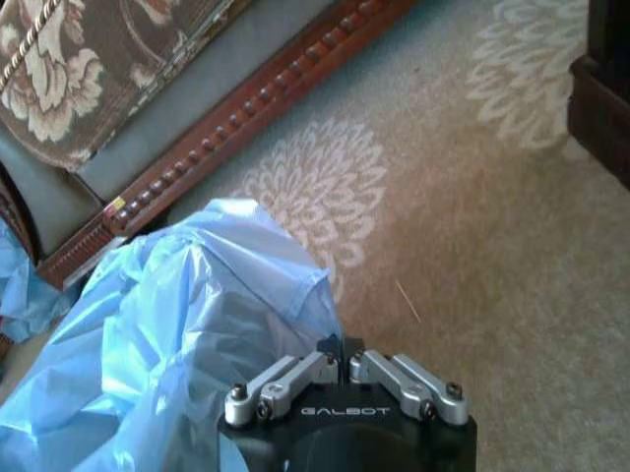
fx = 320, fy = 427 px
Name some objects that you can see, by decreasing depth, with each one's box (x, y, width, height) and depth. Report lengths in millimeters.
- dark wooden furniture: [37, 0, 380, 287], 624 mm
- brown floral sofa: [0, 0, 415, 287], 579 mm
- dark wooden furniture: [568, 0, 62, 189], 355 mm

